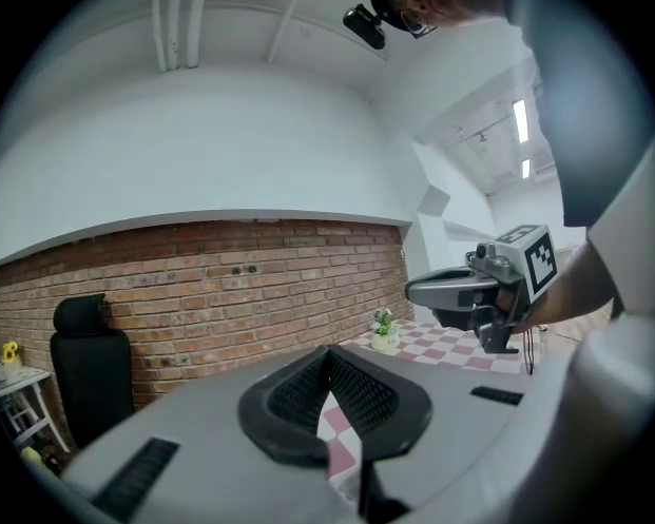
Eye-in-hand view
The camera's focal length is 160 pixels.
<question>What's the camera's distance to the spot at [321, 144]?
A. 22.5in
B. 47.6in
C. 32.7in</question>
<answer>C</answer>
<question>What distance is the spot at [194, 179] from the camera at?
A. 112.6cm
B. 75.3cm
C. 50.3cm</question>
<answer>C</answer>
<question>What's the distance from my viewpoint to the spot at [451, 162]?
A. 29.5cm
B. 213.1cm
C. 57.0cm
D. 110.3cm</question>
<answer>B</answer>
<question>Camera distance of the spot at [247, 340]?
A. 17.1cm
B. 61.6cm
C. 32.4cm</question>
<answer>B</answer>
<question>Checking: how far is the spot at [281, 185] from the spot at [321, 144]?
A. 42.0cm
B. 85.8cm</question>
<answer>A</answer>
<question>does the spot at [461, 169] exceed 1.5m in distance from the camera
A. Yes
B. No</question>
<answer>A</answer>
